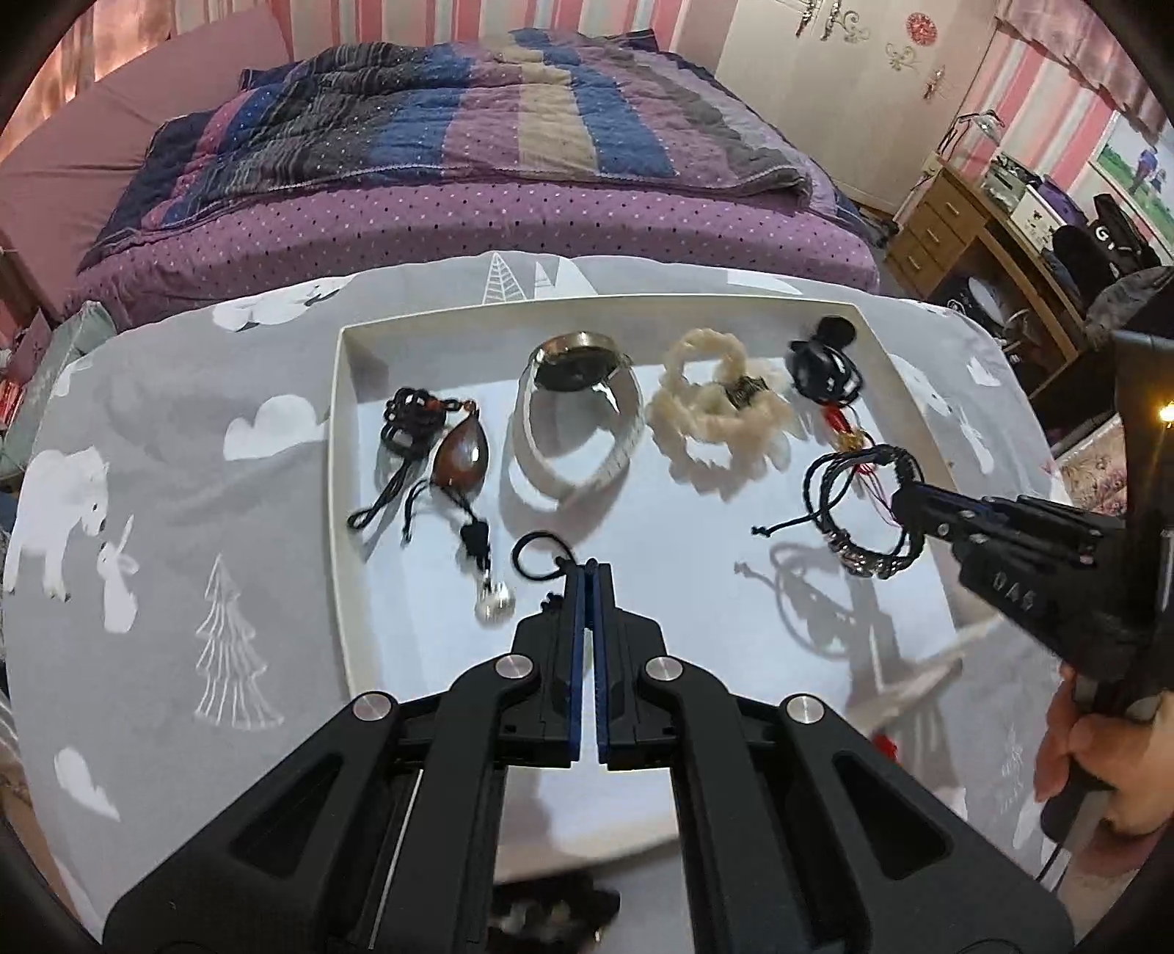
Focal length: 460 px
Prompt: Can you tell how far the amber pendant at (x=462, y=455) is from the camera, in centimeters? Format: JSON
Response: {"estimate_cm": 19.3}

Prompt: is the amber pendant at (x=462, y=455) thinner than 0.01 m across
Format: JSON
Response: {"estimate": false}

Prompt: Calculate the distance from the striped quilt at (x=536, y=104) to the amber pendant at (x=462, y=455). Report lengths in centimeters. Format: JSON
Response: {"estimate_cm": 117.5}

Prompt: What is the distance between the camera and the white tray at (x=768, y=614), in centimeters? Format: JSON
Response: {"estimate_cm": 19.4}

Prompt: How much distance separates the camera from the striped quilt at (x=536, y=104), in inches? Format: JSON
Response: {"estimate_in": 35.3}

